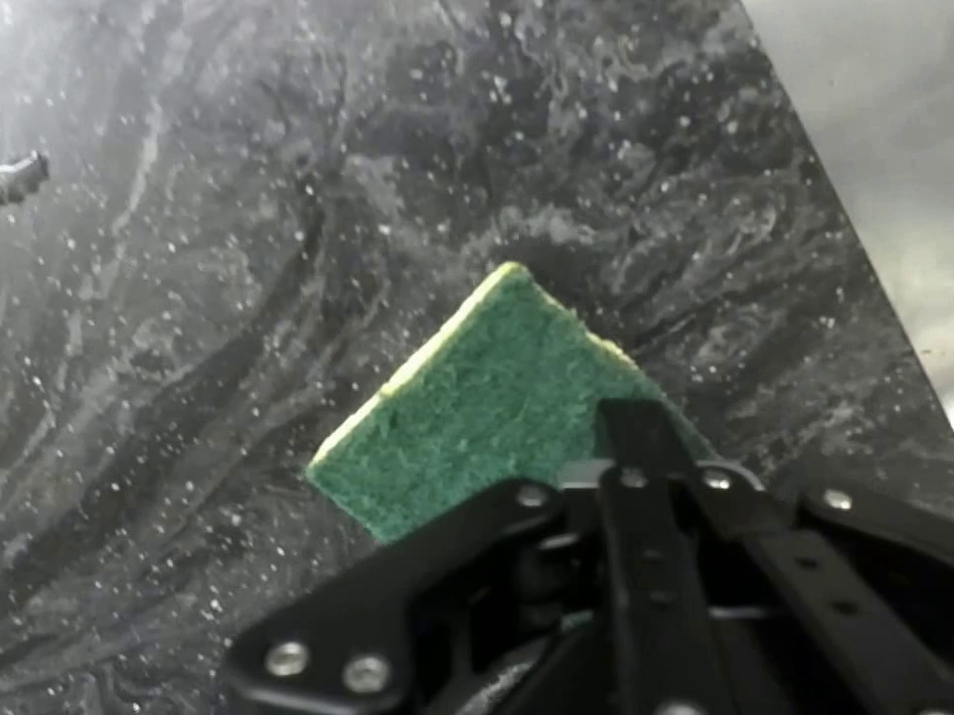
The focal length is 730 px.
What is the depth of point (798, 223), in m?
0.173
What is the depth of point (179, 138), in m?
0.165
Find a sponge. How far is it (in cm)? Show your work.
Pixel: (478, 418)
Edges: (378, 539), (586, 329)
Span in pixels = √((586 − 378)² + (539 − 329)²) = 296 px
Real span ≈ 7.3 cm
Depth = focal length × real span / span in pixels = 730 × 7.3 / 296 = 18.0 cm
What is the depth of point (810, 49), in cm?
29.5
